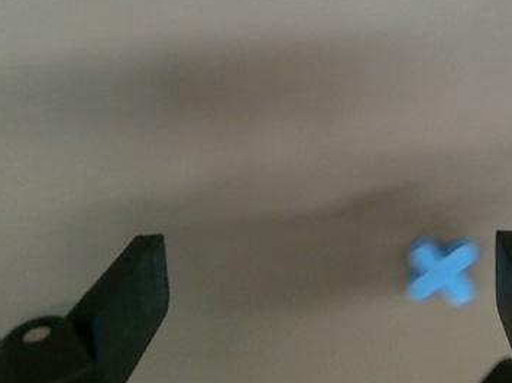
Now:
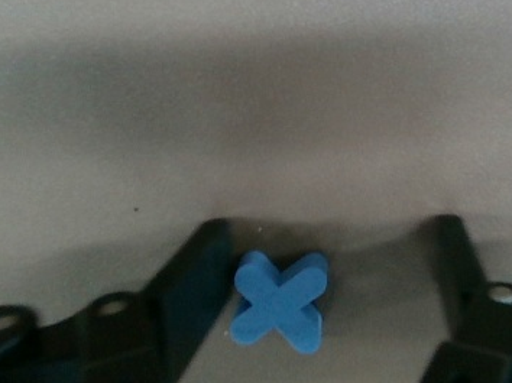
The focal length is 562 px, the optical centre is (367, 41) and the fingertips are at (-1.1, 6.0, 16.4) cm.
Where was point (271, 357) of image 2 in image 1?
[431, 309]
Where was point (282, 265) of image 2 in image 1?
[444, 244]
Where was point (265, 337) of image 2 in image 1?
[429, 296]
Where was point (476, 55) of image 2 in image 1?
out of view
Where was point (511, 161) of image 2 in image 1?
out of view
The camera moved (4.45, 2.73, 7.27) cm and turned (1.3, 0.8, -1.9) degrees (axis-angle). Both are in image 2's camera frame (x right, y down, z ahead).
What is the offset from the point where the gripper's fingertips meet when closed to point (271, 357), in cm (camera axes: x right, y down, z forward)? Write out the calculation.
In image 1: (431, 309)
Lens distortion: small
Corrected for the turn = (431, 309) rotated by (-1.3, -0.8, 1.9) degrees = (415, 326)
Disparity in x = 415 - 271 = 144 px
Pixels from centre = 415 - 367 = 48 px
Depth = (focal length * move right - pixels from centre * move ahead) / disparity = (562 * 4.45 - 48 * 7.27) / 144 = (2500.9 - 348.96) / 144 = 2151.94 / 144 = 14.9 cm
Right of the camera = (x - centre x) * depth / focal length = (271 - 367) * 14.9 / 562 = -2.5 cm
Down from the camera = (y - centre y) * depth / focal length = (357 - 41) * 14.9 / 562 = 8.4 cm
From the fingertips = (right, down, depth) - fingertips = (-2.5, 8.4, 14.9) - (-1.1, 6.0, 16.4) = (-1.4, 2.4, -1.5) cm
Between the fingers? no
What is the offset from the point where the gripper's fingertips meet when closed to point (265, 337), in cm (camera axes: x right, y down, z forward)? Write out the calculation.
In image 1: (429, 296)
Lens distortion: small
Corrected for the turn = (429, 296) rotated by (-1.3, -0.8, 1.9) degrees = (413, 313)
Disparity in x = 413 - 265 = 148 px
Pixels from centre = 413 - 367 = 46 px
Depth = (focal length * move right - pixels from centre * move ahead) / disparity = (562 * 4.45 - 46 * 7.27) / 148 = (2500.9 - 334.42) / 148 = 2166.48 / 148 = 14.6 cm
Right of the camera = (x - centre x) * depth / focal length = (265 - 367) * 14.6 / 562 = -2.6 cm
Down from the camera = (y - centre y) * depth / focal length = (337 - 41) * 14.6 / 562 = 7.7 cm
From the fingertips = (right, down, depth) - fingertips = (-2.6, 7.7, 14.6) - (-1.1, 6.0, 16.4) = (-1.5, 1.7, -1.8) cm
Between the fingers? maybe
